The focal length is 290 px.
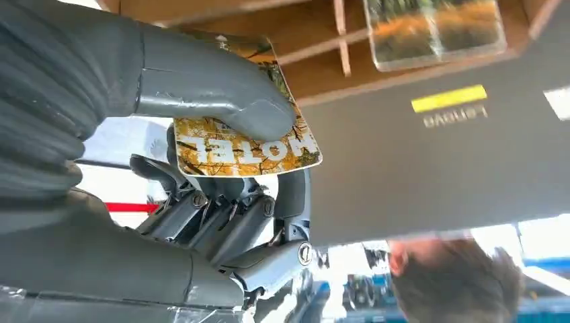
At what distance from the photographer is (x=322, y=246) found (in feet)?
0.961

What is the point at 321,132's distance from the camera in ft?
1.109

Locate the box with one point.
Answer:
[316, 42]

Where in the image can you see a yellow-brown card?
[231, 147]

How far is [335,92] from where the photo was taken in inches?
6.81
